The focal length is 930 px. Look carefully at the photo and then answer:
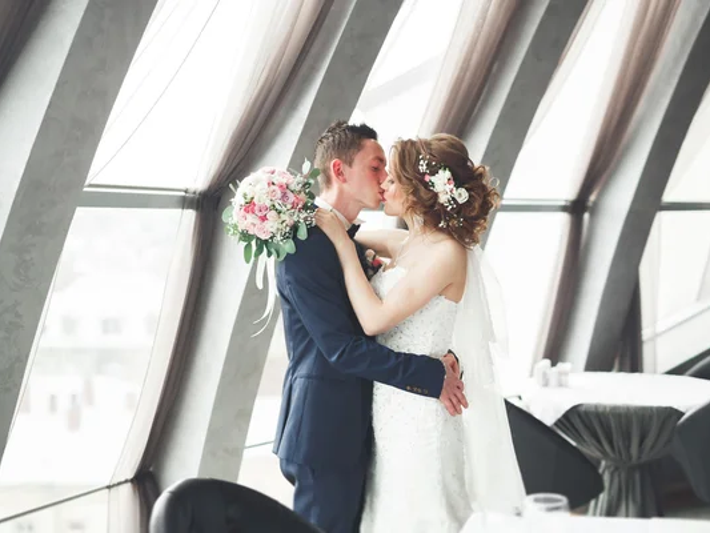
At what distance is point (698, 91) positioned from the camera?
6842mm

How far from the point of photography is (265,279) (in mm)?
4579

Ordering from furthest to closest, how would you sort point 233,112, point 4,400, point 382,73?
1. point 382,73
2. point 233,112
3. point 4,400

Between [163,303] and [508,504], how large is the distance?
84.3 inches

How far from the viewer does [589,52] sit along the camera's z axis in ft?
21.6

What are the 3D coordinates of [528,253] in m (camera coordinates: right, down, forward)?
(1.36, -0.10, 7.28)

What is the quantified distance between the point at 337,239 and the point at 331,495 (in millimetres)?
830

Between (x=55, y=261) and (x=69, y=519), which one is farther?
(x=69, y=519)

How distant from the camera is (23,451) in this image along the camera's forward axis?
432 cm

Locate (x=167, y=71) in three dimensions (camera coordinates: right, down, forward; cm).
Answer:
(-81, -84, 404)

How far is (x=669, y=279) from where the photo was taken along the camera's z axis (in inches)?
329

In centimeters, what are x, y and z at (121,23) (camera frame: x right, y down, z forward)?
(-87, -90, 348)

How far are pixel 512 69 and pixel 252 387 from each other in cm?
249

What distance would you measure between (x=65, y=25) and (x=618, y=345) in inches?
214

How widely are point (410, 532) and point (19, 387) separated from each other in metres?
1.63

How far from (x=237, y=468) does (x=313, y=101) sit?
190 centimetres

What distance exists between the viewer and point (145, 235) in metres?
4.56

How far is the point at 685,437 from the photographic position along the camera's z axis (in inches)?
180

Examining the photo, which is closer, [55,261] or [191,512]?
[191,512]

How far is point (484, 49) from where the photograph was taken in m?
5.50

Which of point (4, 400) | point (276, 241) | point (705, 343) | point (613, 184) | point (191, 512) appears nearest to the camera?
point (191, 512)

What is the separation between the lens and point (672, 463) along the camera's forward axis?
6753 mm

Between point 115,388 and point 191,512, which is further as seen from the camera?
point 115,388
